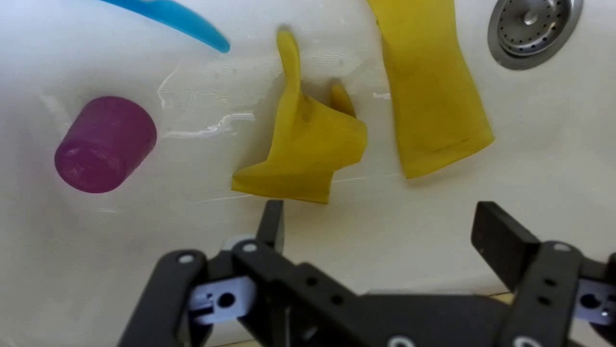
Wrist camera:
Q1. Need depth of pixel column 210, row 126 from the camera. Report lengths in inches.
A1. about 15.4 in

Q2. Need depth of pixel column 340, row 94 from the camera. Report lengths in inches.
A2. about 15.4 in

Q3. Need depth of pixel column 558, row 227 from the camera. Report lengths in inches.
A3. about 21.2 in

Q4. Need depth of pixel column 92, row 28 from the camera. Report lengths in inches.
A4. about 12.8 in

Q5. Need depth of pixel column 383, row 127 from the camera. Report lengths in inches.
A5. about 16.9 in

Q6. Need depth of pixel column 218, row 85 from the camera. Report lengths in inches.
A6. about 14.6 in

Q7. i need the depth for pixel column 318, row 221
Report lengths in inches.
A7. about 18.8 in

